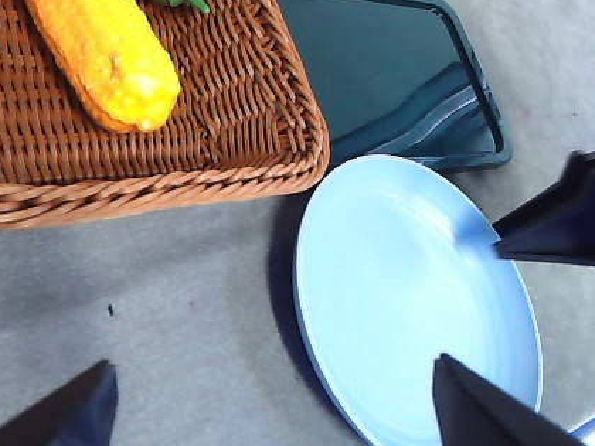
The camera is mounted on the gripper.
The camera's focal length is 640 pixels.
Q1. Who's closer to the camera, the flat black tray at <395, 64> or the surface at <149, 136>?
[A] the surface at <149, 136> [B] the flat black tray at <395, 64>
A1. [A]

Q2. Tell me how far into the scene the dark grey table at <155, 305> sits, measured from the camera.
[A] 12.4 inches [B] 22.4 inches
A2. [A]

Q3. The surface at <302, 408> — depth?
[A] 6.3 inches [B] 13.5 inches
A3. [B]

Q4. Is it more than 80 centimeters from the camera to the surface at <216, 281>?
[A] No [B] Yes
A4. [A]

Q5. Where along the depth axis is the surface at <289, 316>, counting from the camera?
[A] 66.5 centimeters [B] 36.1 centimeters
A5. [B]

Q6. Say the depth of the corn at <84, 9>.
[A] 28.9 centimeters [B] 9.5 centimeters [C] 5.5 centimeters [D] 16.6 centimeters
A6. [A]

